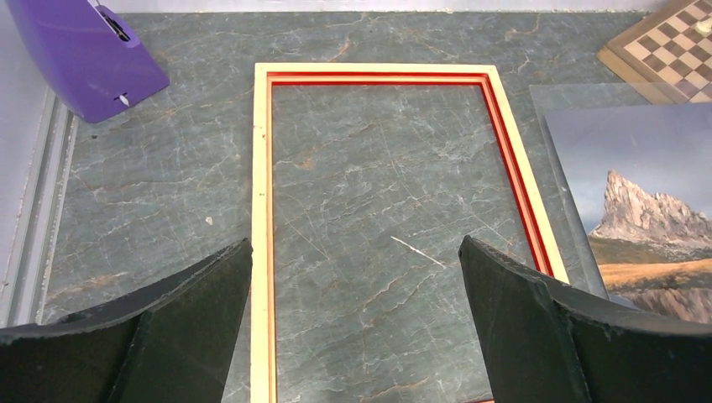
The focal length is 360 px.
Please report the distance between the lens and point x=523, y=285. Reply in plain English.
9.6 cm.
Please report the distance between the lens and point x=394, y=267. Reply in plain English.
39.8 cm.
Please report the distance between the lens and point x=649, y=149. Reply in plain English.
49.4 cm.
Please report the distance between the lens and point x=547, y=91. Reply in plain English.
53.8 cm.
